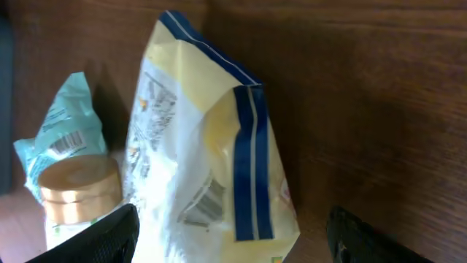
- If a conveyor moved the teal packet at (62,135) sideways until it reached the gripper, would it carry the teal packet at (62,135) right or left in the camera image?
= right
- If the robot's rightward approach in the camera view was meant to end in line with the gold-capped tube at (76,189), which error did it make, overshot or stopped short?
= overshot
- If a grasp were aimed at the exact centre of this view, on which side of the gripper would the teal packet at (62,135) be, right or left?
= left
